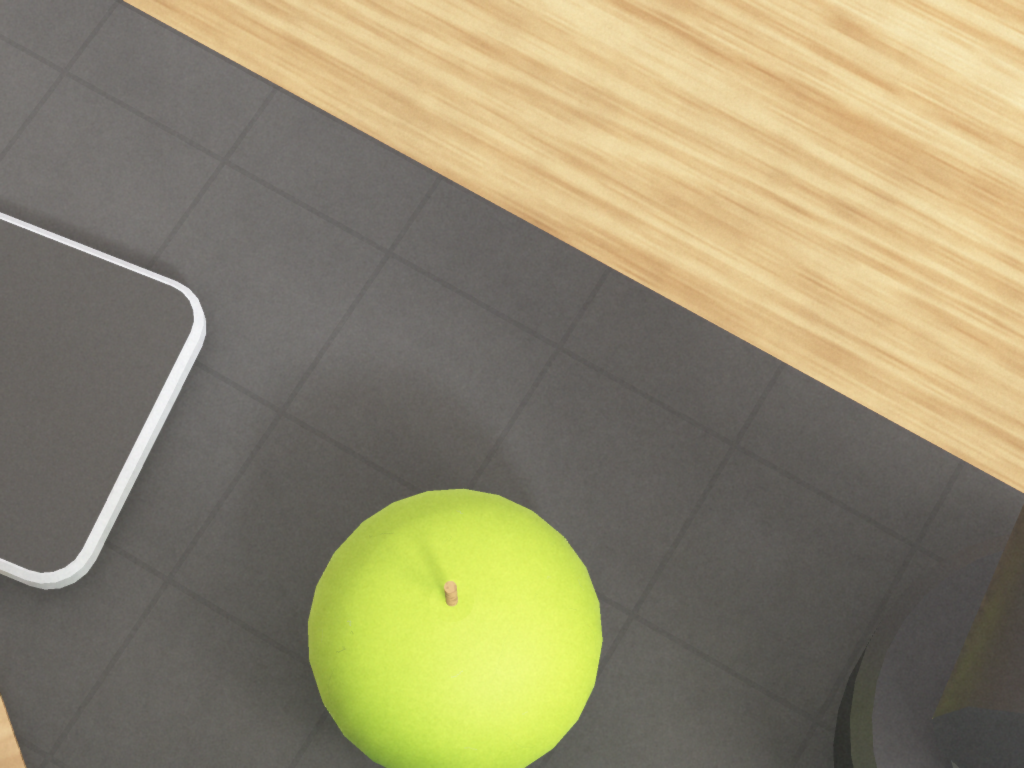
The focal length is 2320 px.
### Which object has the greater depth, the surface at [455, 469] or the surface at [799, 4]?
surface at [799, 4]

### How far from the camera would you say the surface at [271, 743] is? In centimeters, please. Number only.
51.0

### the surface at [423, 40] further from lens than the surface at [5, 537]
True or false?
true

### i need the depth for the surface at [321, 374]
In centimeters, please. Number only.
54.1

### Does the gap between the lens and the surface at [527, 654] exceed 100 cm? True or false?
false

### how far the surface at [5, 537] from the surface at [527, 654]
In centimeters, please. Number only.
12.9

